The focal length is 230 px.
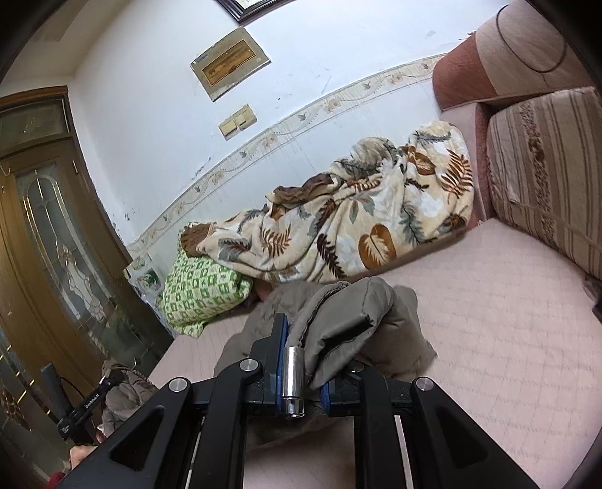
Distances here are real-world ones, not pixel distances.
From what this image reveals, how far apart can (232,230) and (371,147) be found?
594mm

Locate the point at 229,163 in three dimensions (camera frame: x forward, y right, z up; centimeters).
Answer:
(94.0, -30.2, 42.4)

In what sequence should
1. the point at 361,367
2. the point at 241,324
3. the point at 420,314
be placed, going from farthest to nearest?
1. the point at 241,324
2. the point at 420,314
3. the point at 361,367

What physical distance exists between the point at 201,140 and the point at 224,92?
25.3 cm

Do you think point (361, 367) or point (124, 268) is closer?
point (361, 367)

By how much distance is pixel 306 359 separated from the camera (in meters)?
0.083

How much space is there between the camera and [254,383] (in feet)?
0.243

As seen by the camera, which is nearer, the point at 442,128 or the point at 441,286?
the point at 441,286

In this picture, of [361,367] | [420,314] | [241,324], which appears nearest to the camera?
[361,367]

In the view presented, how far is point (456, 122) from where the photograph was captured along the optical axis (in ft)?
1.681

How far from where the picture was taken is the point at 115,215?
1.135m

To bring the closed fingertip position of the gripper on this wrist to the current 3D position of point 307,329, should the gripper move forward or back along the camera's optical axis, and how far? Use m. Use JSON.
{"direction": "back", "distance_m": 0.035}

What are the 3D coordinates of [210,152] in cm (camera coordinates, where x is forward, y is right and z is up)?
(93.1, -39.8, 49.1)

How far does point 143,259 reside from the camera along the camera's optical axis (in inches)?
44.04

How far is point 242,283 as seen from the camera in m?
0.780

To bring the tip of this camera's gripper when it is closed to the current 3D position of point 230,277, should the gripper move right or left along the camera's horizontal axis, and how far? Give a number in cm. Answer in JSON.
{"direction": "left", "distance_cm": 21.9}

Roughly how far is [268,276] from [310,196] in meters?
0.296

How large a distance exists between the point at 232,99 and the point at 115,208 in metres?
1.022

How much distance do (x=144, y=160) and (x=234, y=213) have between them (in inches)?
25.93

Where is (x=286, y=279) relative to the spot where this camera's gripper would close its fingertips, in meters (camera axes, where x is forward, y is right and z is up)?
(0.580, -0.034, -0.026)

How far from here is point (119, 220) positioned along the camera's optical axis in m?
1.159

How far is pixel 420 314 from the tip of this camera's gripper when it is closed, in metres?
0.391

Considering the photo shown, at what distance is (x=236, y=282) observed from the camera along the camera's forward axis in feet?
2.491

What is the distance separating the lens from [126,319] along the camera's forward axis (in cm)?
104.1

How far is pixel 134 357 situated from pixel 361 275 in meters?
1.277

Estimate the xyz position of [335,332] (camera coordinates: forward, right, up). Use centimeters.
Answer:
(8.5, 1.5, -2.8)

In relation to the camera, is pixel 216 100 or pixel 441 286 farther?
pixel 216 100
